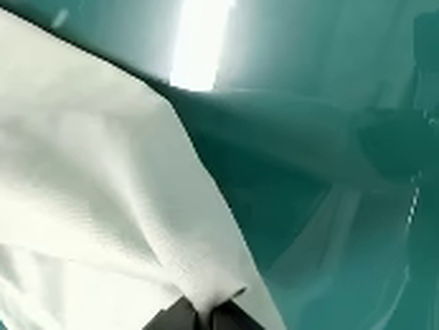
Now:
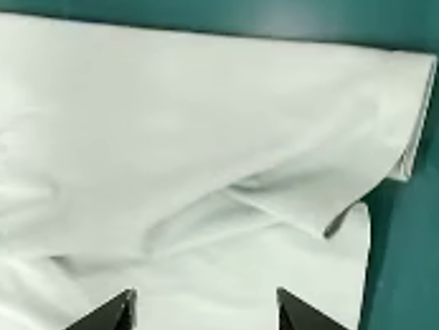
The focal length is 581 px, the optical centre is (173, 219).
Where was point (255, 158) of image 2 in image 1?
out of view
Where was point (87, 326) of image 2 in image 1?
on the gripper
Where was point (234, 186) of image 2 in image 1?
out of view
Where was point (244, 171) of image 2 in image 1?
out of view
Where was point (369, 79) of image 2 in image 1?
out of view
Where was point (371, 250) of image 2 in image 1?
out of view
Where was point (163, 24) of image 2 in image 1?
out of view
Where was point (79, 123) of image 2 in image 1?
out of view
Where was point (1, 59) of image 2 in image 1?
out of view
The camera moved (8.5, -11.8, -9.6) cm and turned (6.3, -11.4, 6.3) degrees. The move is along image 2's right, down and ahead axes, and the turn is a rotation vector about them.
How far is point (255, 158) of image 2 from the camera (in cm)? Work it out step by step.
Same point in image 1: out of view, so can't triangulate
Depth ~ 34.4 cm
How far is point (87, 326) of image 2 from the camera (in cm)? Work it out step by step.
Same point in image 1: it moves with the camera, so can't triangulate
Depth ~ 13.6 cm
